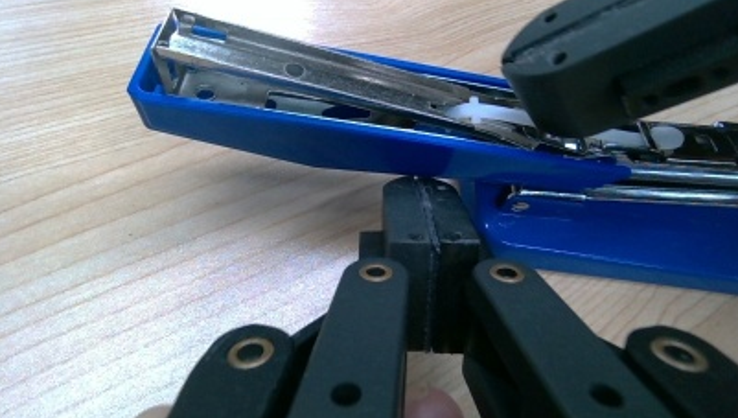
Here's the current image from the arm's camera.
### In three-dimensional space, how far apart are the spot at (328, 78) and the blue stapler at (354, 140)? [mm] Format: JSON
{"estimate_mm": 14}

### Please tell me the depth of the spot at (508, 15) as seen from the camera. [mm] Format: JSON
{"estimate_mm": 171}

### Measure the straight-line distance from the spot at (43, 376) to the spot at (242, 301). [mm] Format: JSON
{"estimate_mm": 42}

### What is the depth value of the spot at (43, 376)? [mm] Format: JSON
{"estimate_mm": 85}

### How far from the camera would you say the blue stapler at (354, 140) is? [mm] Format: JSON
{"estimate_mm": 79}

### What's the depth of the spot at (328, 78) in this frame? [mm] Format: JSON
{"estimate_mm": 79}

